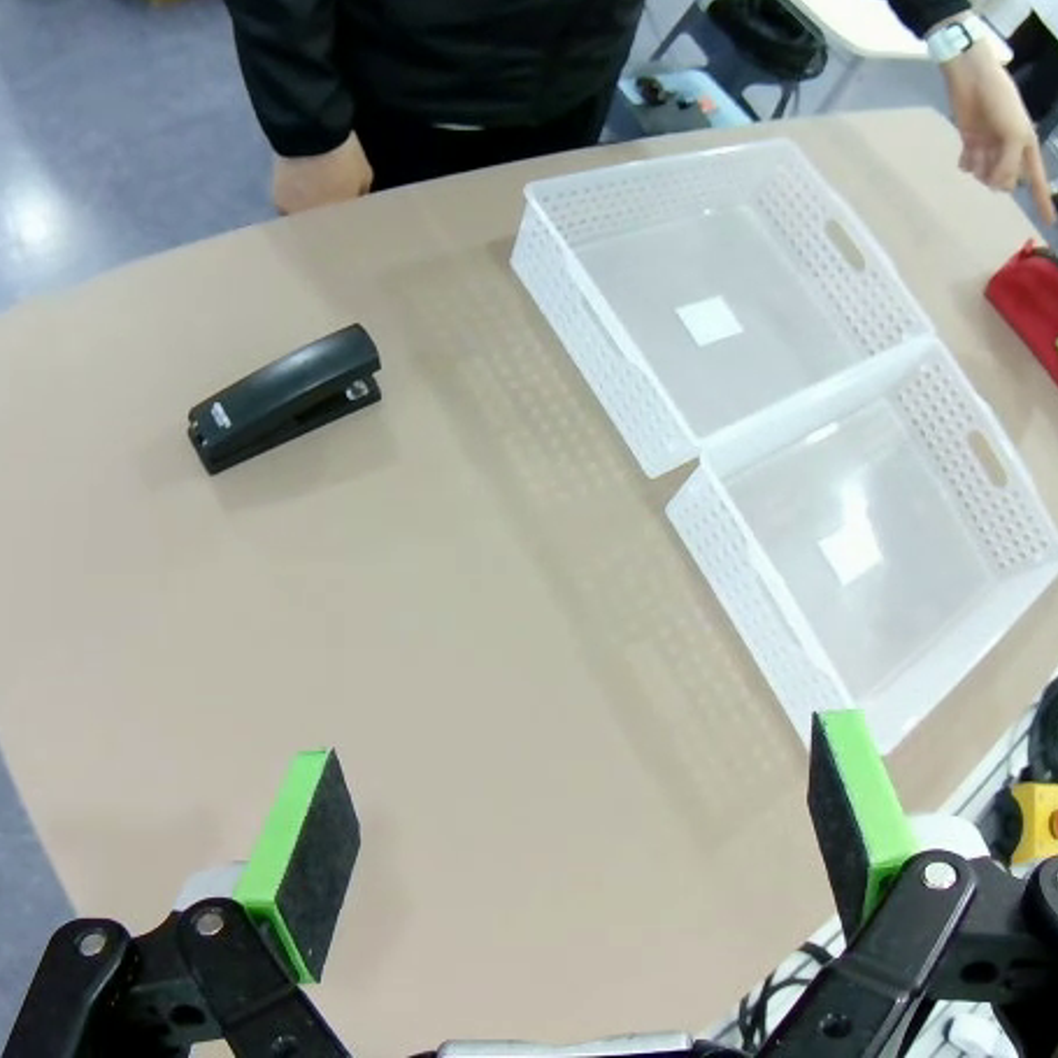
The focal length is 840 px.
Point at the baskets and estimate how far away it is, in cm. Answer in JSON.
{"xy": [773, 605], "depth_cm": 48.6}
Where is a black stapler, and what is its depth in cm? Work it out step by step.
Pixel: (287, 398)
Opposite edges: (192, 441), (378, 356)
Size in pixels = sqrt((378 - 192)^2 + (441 - 356)^2) = 205 px
Physical size: about 11.7 cm
Depth = focal length * physical size / size in pixels = 840 * 11.7 / 205 = 47.9 cm
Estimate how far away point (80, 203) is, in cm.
155.0
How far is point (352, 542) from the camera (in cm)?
48.7
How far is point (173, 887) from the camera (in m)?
0.385
